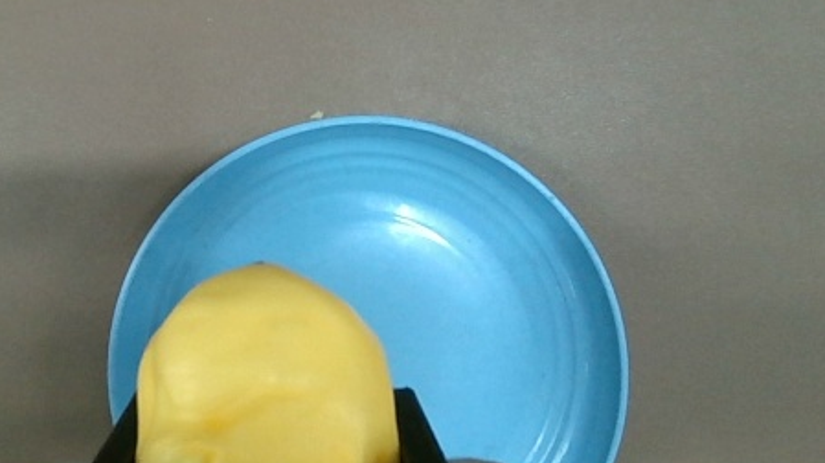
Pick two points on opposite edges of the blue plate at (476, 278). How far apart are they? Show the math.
Real size ≈ 18.3 cm
Edges: (141, 244), (626, 342)
Apparent size = √((626 − 141)² + (342 − 244)²) = 495 px
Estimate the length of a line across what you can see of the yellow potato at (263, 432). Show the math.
Real size ≈ 4.5 cm
Edges: (138, 432), (395, 432)
Apparent size = 395 − 138 = 257 px
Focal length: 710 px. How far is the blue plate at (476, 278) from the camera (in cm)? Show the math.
Depth = focal length × real size / apparent size = 710 × 18.3 / 495 = 26.2 cm
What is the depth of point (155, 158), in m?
0.294
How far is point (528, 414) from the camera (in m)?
0.275
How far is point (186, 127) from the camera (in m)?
0.294
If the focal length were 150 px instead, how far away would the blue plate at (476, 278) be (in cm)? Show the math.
Depth = focal length × real size / apparent size = 150 × 18.3 / 495 = 5.5 cm
